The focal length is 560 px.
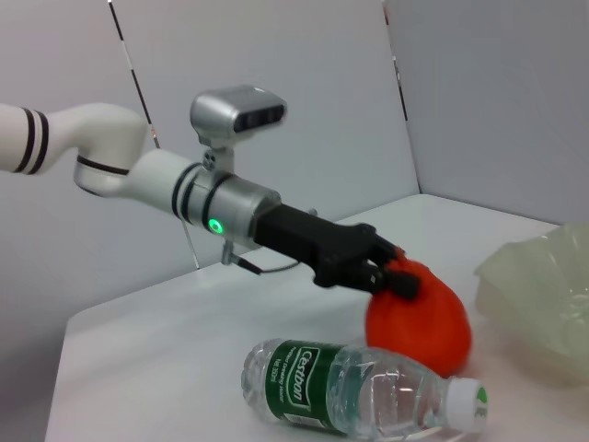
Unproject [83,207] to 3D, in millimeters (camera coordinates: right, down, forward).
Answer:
(-313, -21, 807)

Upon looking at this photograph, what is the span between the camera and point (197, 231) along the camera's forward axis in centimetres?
87.0

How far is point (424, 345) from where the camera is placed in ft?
1.366

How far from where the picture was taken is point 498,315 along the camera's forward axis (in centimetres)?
44.6

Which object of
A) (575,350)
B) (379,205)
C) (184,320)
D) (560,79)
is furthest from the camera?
(379,205)

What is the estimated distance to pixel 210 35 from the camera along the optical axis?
80.7cm

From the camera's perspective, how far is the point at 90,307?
840mm

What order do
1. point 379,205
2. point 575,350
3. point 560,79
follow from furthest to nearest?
point 379,205, point 560,79, point 575,350

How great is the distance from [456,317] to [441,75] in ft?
1.573

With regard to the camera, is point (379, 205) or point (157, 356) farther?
point (379, 205)

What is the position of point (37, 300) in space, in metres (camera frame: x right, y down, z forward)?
(-0.381, 0.113, 0.814)

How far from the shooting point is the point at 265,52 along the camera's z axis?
0.839 metres

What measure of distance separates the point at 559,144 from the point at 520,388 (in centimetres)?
33.4

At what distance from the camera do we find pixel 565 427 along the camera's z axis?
1.184ft

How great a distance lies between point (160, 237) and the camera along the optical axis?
0.854 meters

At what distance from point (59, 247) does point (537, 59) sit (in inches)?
26.50

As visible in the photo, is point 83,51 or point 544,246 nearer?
point 544,246

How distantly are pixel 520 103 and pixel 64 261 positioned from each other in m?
0.653

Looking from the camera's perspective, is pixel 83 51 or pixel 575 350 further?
pixel 83 51

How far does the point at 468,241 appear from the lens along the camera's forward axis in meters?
0.706

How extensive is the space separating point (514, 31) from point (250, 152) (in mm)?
408

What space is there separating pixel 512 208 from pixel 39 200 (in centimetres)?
65.1

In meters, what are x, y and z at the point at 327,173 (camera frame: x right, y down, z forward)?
(0.044, -0.081, 0.919)
